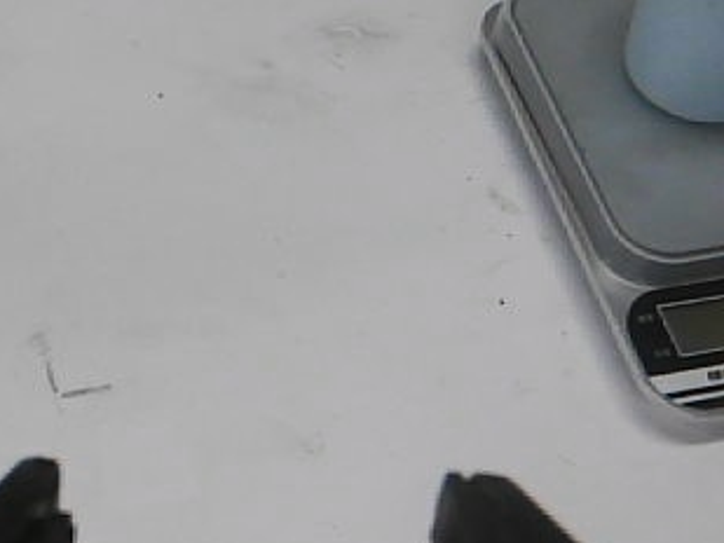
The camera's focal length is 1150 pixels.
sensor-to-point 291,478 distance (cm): 38.0
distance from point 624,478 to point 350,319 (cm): 10.9
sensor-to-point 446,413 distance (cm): 40.1
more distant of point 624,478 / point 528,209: point 528,209
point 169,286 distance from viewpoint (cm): 41.6
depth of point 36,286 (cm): 40.8
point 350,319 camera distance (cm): 41.9
